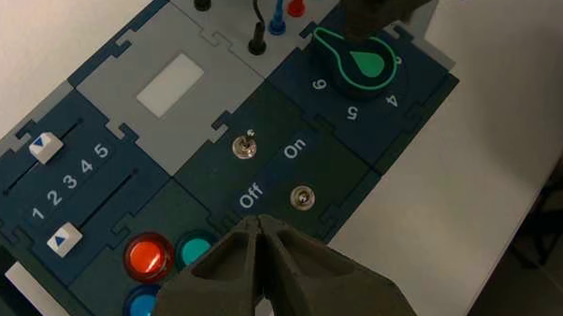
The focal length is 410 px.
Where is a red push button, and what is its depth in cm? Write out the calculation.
Pixel: (149, 255)
Endpoints: (123, 258), (174, 258)
Span in the image = 174 − 123 = 51 px
Actual span ≈ 3.2 cm
Distance from the camera = focal length × actual span ÷ span in the image = 410 × 3.2 ÷ 51 = 25.7 cm
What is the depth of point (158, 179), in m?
0.277
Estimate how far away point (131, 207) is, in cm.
27.2
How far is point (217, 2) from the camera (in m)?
0.310
